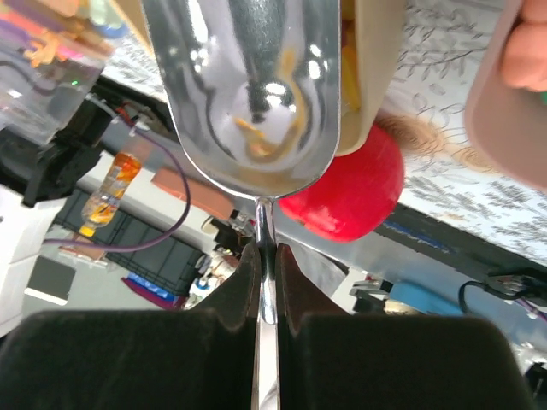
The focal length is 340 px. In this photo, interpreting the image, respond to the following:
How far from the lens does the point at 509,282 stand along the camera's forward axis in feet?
1.14

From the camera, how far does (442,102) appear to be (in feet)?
0.52

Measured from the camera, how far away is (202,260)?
233.7 centimetres

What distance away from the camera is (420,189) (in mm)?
254

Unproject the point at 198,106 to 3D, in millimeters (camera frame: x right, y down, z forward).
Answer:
(-24, -33, 108)

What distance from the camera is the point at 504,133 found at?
4.22 inches

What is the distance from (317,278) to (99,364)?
117.3 cm

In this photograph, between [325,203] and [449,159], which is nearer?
[325,203]

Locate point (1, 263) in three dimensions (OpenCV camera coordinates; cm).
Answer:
(-30.7, 6.2, 37.3)

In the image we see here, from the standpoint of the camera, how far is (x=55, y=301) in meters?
0.88

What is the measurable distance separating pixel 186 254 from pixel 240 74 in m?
2.30

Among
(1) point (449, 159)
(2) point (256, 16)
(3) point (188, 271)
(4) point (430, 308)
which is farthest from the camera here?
(3) point (188, 271)

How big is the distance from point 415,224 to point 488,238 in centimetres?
6.9

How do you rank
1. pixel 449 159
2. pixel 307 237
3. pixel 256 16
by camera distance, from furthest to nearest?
pixel 307 237
pixel 449 159
pixel 256 16

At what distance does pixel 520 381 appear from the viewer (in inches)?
1.21

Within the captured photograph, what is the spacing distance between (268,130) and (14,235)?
387 mm

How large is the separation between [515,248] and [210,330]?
12.23 inches

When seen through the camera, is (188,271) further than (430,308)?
Yes

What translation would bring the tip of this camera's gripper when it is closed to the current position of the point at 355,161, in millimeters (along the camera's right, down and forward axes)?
(42, -43, 18)

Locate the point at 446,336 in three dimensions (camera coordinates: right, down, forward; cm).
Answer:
(1.7, 1.3, 3.3)

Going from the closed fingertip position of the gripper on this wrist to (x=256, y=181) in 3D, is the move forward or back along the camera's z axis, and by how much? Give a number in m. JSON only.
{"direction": "back", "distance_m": 0.029}

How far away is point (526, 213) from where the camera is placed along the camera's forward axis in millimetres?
214

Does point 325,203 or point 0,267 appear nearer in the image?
point 325,203

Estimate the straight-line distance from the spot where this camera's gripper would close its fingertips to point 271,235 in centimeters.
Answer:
2.1

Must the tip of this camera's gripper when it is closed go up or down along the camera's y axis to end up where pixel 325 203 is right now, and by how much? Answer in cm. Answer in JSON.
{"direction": "up", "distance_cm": 2.2}

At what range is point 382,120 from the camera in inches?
7.62

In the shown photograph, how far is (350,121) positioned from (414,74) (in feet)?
0.14
